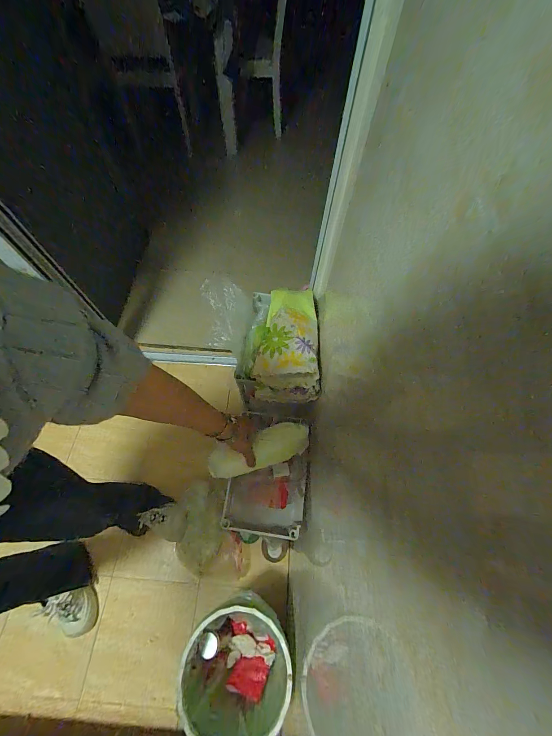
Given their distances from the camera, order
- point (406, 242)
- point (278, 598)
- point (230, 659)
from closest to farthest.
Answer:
point (406, 242) → point (230, 659) → point (278, 598)

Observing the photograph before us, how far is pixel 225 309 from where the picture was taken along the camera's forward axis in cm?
69.0

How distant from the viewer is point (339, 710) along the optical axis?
0.692 metres

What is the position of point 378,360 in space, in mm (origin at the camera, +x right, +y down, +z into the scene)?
(276, -21, 751)

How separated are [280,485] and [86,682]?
90.3 cm

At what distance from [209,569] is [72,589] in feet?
1.351

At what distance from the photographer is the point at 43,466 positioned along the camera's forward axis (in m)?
0.906

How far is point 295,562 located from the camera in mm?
949

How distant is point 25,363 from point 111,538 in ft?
3.620

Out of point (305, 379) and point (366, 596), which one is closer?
point (305, 379)

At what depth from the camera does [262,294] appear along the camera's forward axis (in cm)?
78.1

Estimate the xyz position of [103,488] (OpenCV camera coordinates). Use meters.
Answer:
(-0.593, 0.415, 0.959)

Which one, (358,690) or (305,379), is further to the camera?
(358,690)

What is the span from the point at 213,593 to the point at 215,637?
15.8cm

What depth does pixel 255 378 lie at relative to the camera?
0.648 meters

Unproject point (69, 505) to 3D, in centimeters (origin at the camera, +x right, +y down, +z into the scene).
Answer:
(-66.4, 44.1, 89.9)

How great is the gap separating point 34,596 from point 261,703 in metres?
0.698

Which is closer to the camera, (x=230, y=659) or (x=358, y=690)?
(x=358, y=690)

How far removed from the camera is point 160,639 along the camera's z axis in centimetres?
86.6

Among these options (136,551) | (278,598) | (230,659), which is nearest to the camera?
(230,659)

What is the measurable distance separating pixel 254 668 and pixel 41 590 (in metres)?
0.660

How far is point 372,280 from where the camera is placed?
716 millimetres

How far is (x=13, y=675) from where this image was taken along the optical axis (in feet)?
2.744
